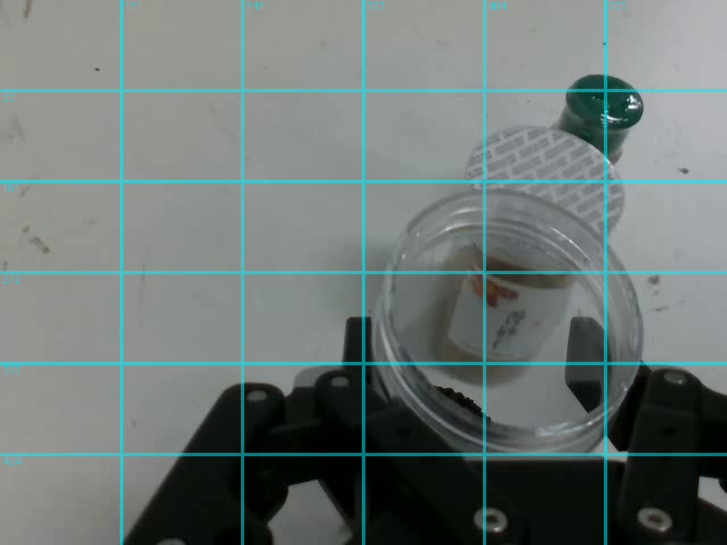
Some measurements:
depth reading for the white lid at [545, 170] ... 27.2 centimetres
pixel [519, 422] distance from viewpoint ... 33.7 centimetres
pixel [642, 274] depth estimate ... 39.4 centimetres
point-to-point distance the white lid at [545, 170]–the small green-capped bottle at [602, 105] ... 7.3 centimetres
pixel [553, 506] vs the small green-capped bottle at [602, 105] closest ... Pixel [553, 506]
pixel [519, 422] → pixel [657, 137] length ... 23.6 centimetres
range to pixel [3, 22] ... 48.8 centimetres
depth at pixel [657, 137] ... 46.0 centimetres
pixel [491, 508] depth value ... 9.6 centimetres
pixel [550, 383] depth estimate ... 35.1 centimetres
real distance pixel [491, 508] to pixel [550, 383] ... 26.7 centimetres
